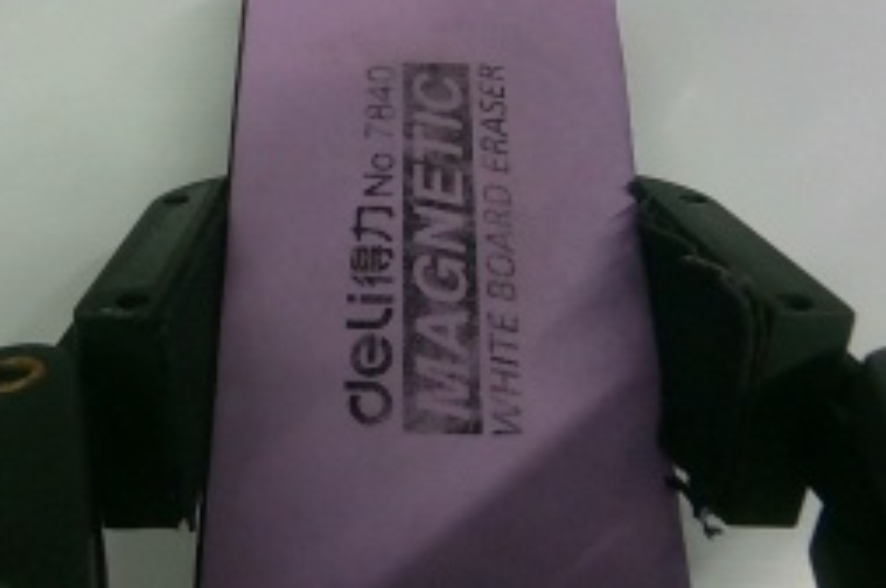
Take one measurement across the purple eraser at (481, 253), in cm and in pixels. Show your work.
Physical size ≈ 4.6 cm
Edges: (229, 253), (639, 253)
Size in the image = 639 - 229 = 410 px
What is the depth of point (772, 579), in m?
0.100
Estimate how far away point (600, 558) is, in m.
0.073
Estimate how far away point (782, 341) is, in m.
0.065
